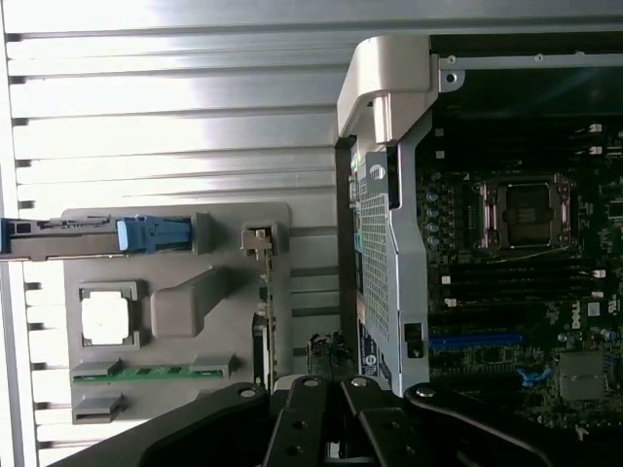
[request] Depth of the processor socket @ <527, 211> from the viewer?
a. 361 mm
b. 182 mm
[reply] a.
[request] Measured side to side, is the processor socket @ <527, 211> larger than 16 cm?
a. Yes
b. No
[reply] b.
